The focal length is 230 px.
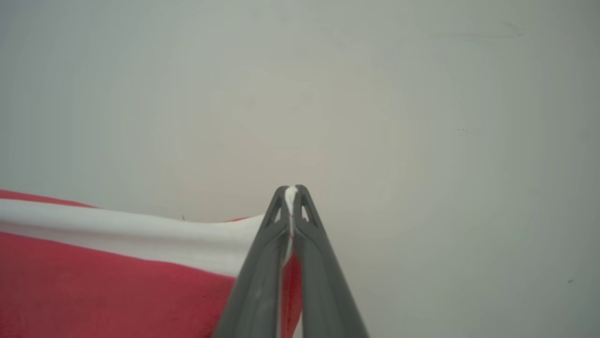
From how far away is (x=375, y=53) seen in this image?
0.304 metres

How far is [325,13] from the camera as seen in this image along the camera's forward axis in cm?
30.7

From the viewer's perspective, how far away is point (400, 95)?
1.016 feet
